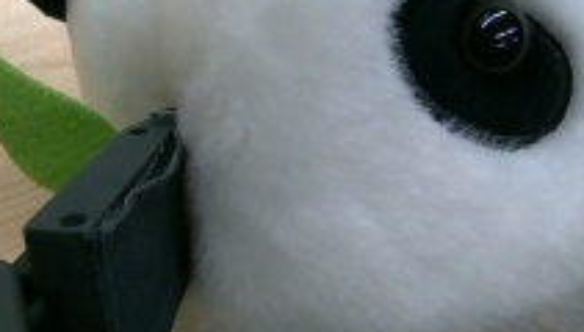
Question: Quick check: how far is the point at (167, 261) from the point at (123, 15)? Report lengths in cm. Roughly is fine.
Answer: 4

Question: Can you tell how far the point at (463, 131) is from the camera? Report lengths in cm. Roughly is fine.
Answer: 8

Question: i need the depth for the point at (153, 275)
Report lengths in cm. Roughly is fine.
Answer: 8

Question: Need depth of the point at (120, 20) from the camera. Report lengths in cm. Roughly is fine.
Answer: 10

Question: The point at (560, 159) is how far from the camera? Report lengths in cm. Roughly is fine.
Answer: 8

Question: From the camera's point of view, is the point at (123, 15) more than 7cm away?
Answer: Yes.

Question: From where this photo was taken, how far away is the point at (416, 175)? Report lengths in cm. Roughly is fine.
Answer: 8

